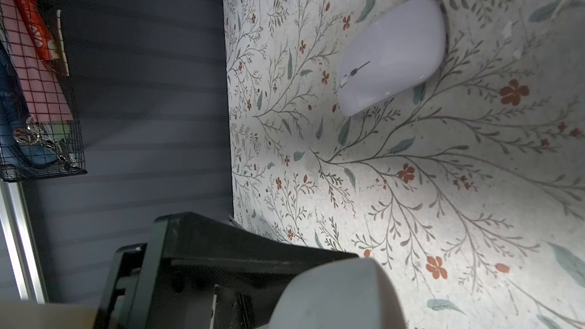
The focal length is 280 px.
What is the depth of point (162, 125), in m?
0.559
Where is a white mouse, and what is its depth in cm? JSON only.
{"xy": [393, 55], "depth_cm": 20.1}
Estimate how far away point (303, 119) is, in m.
0.350
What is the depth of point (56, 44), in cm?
36.2
